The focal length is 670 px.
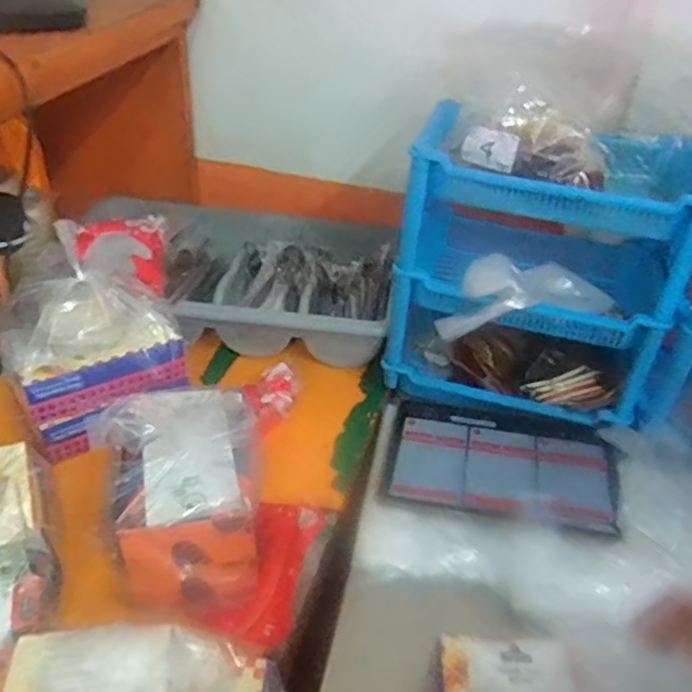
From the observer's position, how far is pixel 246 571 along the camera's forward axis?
60.3 centimetres

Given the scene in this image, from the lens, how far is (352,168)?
106.5cm

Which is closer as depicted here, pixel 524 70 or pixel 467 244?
pixel 524 70

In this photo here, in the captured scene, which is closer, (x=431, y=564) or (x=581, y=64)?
(x=431, y=564)

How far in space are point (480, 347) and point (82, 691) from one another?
1.979 feet

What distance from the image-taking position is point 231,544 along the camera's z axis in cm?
56.7

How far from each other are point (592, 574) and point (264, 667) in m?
0.311

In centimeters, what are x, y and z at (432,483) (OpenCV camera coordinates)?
(9.2, 14.6, 71.4)

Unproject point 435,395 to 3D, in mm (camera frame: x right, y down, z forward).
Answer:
(107, 60, 813)

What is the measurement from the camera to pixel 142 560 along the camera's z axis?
0.568 meters

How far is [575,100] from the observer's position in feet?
2.559

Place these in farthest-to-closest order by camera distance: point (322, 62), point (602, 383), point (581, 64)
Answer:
1. point (322, 62)
2. point (602, 383)
3. point (581, 64)

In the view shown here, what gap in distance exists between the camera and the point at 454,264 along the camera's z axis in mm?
726

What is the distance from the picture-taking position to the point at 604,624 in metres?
0.597

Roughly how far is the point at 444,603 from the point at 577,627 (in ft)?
0.391

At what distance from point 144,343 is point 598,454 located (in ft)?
1.678

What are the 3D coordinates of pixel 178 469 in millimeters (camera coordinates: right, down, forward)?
(-143, 105, 573)

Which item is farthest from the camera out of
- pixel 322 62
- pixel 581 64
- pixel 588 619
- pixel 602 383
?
pixel 322 62

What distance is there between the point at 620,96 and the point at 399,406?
42.5 centimetres

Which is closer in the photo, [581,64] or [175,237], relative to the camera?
[581,64]

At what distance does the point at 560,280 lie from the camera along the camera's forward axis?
0.789 m

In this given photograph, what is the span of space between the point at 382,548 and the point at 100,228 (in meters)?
0.601

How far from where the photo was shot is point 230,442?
0.612 m
